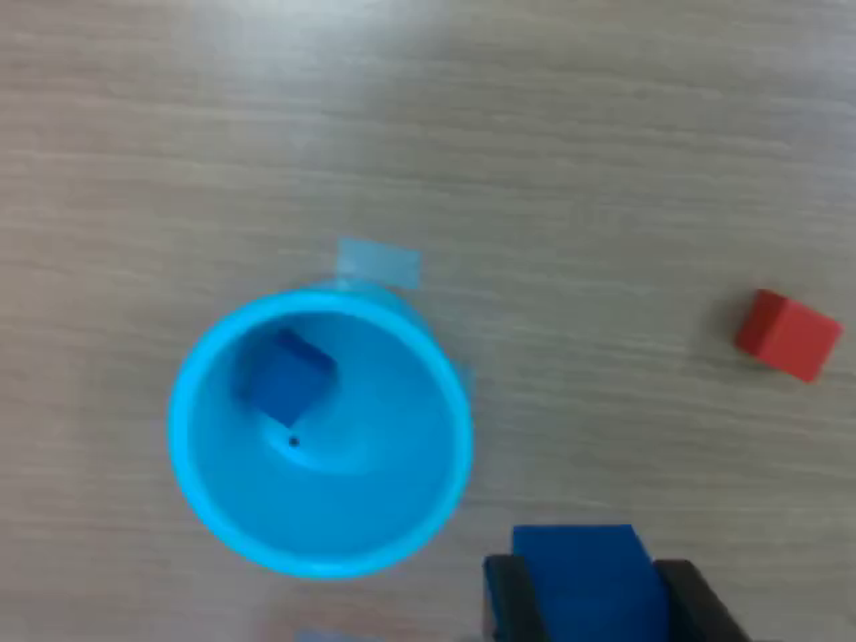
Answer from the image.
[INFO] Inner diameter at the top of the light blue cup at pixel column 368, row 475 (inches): 3.6 in
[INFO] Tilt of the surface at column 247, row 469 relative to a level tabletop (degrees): 89 deg
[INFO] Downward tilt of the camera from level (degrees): 77 deg
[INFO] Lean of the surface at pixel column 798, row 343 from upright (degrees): 88 deg
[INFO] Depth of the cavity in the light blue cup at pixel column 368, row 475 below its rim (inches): 2.7 in
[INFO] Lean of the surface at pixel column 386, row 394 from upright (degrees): 82 deg
